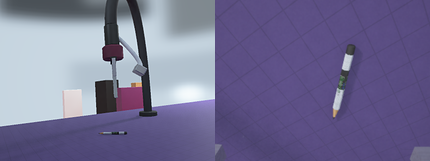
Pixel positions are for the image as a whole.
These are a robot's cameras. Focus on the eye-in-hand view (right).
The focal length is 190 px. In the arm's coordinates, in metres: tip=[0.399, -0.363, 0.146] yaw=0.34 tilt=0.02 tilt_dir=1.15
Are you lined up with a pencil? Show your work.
Pencil: at (343, 77)
Going straight down, the gripper lands at: (318, 70)
Offset right in the picture ≈ 0.026 m
Offset up in the picture ≈ -0.004 m
Picture right, in the arm's axes = (cos(yaw), sin(yaw)) = (cos(0.34), sin(0.34)) = (0.943, 0.333)
Picture up, in the arm's axes = (-sin(yaw), cos(yaw)) = (-0.333, 0.943)
Move = offset right * picture right + offset up * picture up = 0.026 * (0.943, 0.333) + (-0.004) * (-0.333, 0.943) = (0.026, 0.005) m
New position = tip + move = (0.399, -0.363) + (0.026, 0.005) = (0.425, -0.358) m
Distance to move = sqrt(0.026^2 + 0.005^2) = 0.026 m
Lined up (within 0.02 m)? 0.026 >= 0.02, so no
